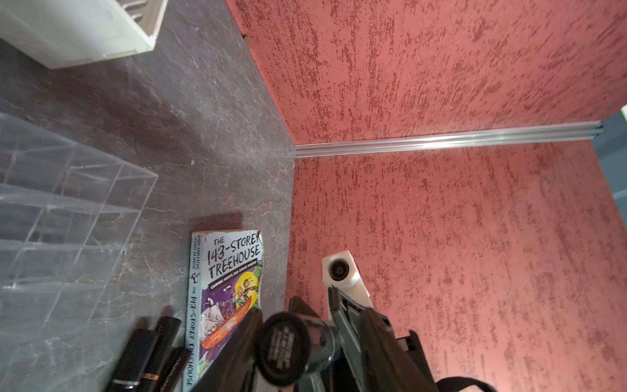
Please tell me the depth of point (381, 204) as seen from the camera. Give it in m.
0.741m.
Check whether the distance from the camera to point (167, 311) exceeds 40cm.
No.
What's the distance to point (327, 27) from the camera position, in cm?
43.8cm.
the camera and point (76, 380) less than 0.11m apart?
No.
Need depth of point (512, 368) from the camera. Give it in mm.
545mm.
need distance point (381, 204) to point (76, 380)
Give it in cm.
71.6cm.
